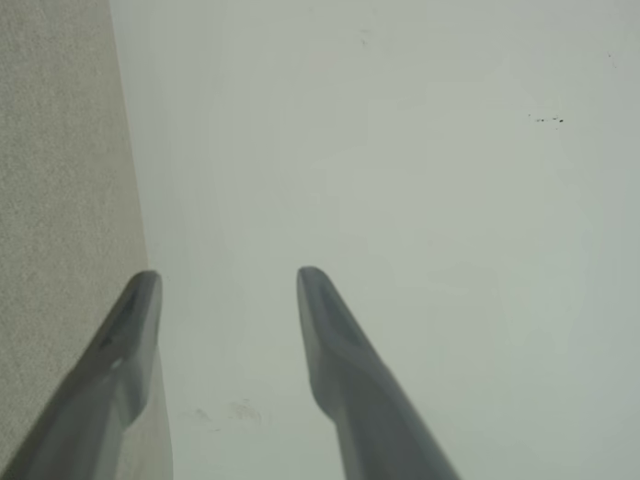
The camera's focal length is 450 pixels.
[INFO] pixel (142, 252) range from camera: 41 centimetres
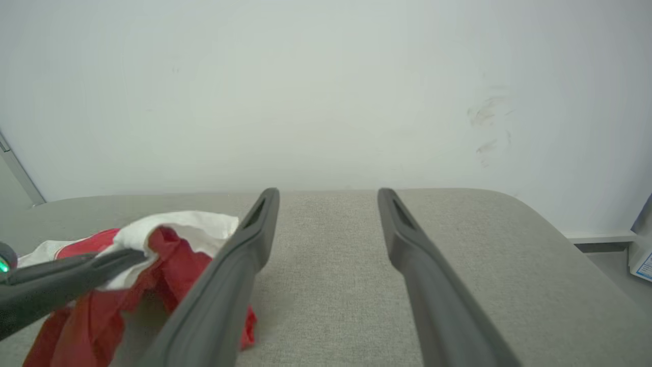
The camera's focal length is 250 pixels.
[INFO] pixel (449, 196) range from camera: 48 centimetres
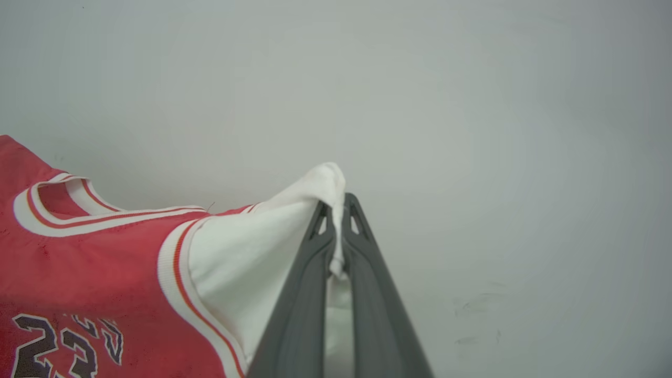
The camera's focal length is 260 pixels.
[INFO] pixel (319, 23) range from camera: 32 centimetres
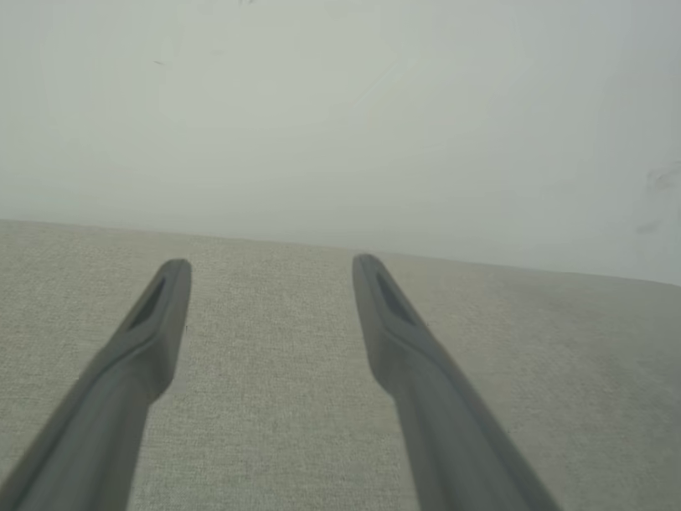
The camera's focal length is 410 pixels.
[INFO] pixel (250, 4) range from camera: 49 centimetres
